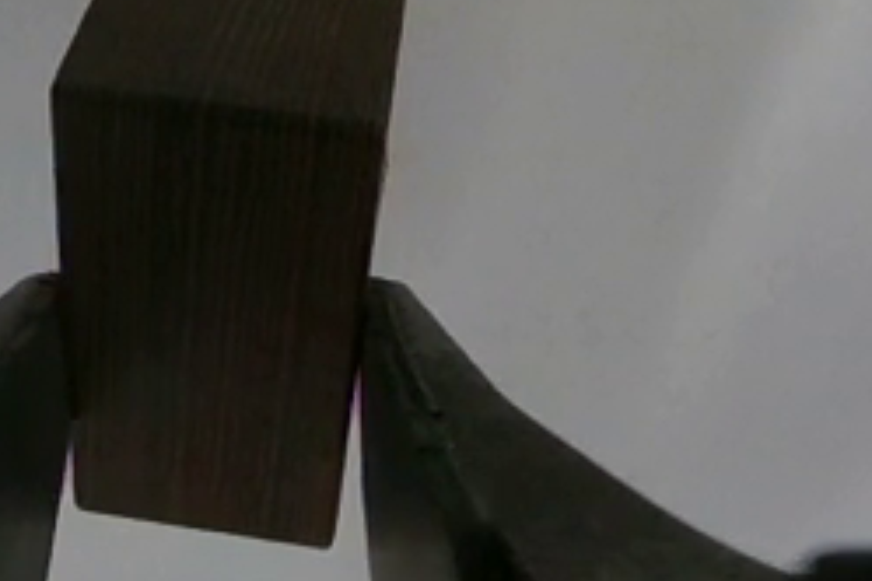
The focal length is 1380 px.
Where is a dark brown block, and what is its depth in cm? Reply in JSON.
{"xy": [229, 68], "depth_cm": 12.5}
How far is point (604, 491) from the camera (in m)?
0.09
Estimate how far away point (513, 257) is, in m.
0.28
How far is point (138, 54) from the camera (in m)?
0.12
